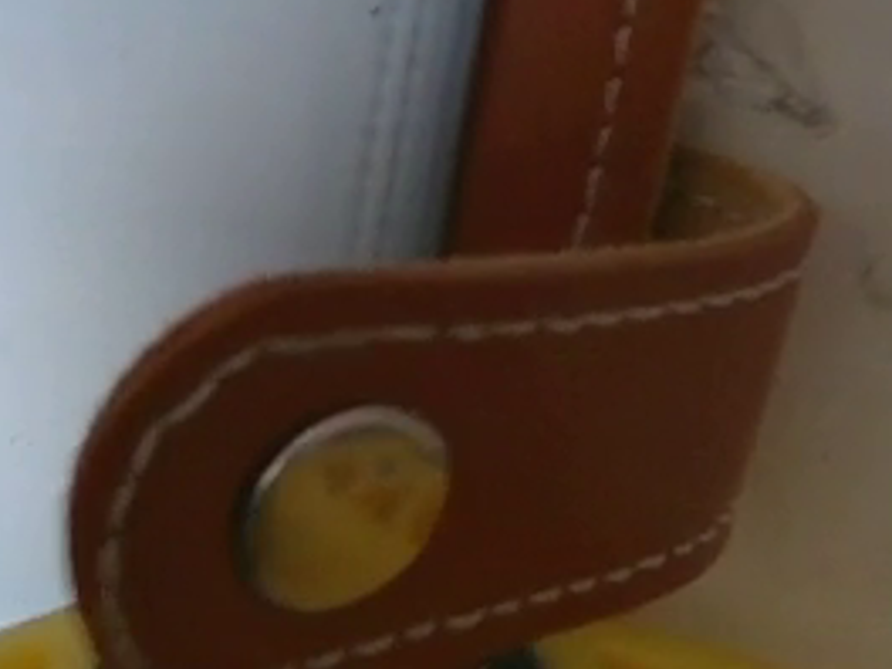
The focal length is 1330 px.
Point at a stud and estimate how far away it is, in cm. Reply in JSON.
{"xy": [336, 511], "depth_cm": 6.1}
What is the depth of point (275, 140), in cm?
8.5
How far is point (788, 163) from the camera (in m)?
0.084
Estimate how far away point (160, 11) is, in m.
0.087
